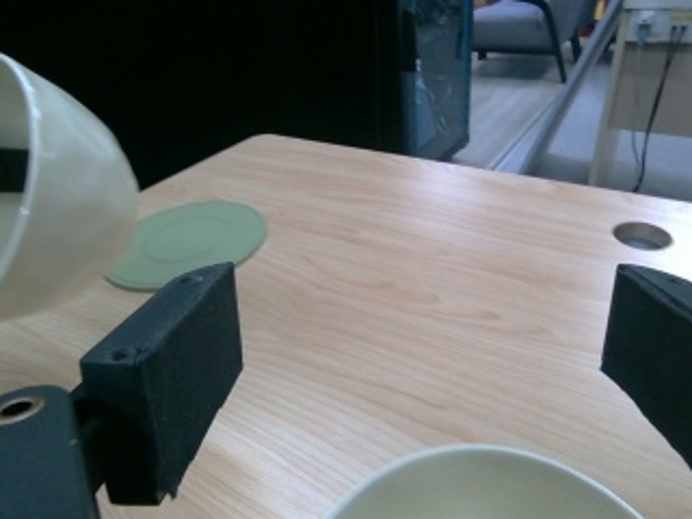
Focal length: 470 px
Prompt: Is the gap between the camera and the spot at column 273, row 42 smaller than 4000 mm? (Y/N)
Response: Y

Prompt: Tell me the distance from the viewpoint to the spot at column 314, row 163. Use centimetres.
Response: About 62.7 cm.

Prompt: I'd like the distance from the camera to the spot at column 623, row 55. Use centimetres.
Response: It's about 132.8 cm away.

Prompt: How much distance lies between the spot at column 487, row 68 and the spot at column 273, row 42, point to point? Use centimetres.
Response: Roughly 244.1 cm in a straight line.

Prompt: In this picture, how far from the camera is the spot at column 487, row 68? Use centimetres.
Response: 344.9 cm or so.

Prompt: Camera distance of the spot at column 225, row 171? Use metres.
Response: Around 0.633 m.

